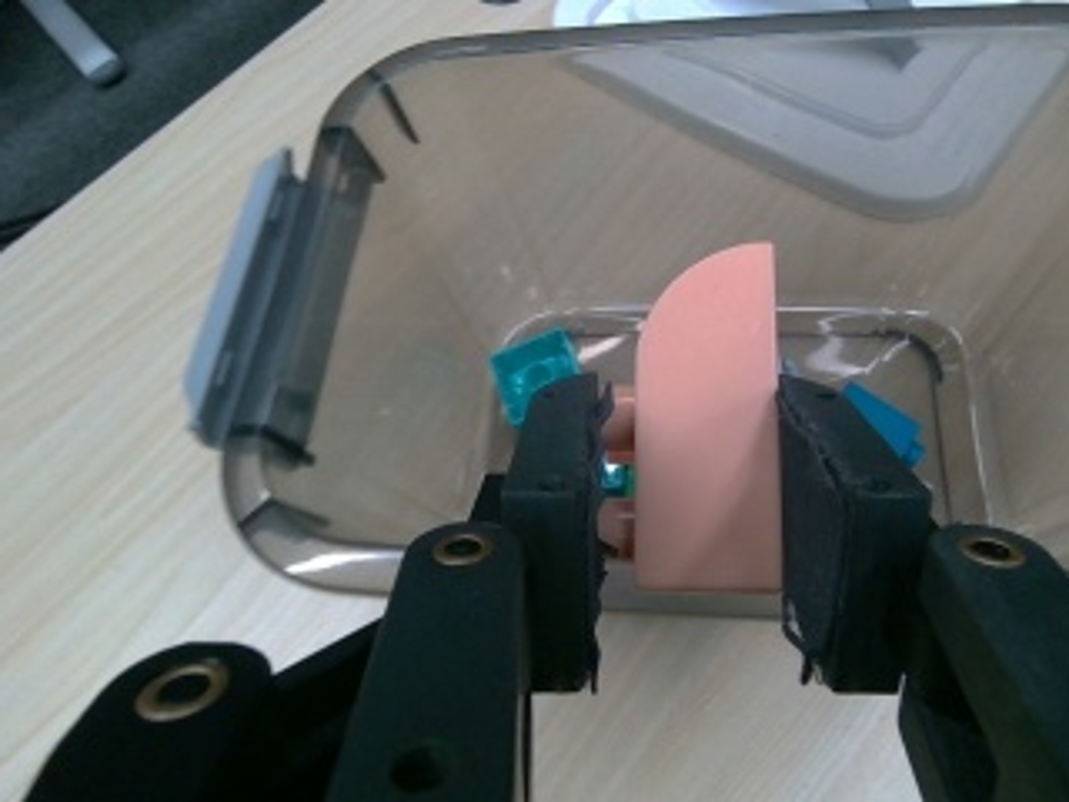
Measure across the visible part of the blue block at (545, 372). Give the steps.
True span ≈ 3.3 cm
Edges: (499, 391), (577, 360)
Span in pixels = √((577 - 499)² + (391 - 360)²) = 84 px
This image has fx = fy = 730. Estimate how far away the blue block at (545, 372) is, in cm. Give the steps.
Depth = focal length · true span / span in pixels = 730 · 3.3 / 84 = 28.7 cm
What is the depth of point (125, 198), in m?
0.39
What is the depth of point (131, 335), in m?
0.35
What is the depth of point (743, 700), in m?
0.25
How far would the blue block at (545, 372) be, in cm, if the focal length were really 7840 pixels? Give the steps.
Depth = focal length · true span / span in pixels = 7840 · 3.3 / 84 = 308.0 cm
